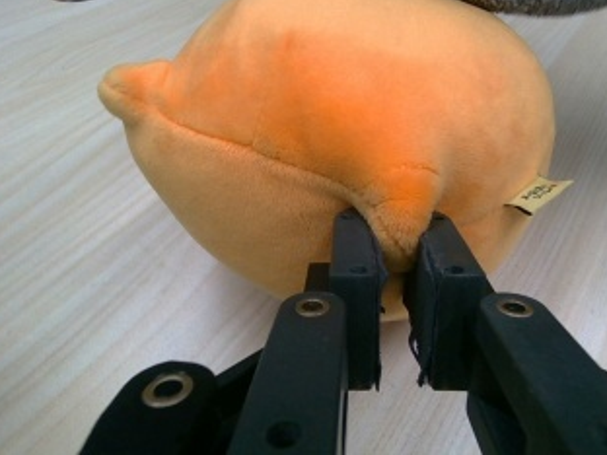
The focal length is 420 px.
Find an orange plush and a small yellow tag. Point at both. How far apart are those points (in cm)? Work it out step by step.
Orange plush: at (343, 98), depth ≈ 9.7 cm
Small yellow tag: at (543, 189), depth ≈ 11.4 cm
Offset across the image ≈ 5.8 cm
Depth offset = 11.4 − 9.7 = 1.7 cm
Distance = √(offset across the image² + depth offset²) = √(5.8² + 1.7²) = 6.0 cm
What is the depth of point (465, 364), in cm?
7.9
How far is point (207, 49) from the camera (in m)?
0.099
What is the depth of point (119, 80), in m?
0.097
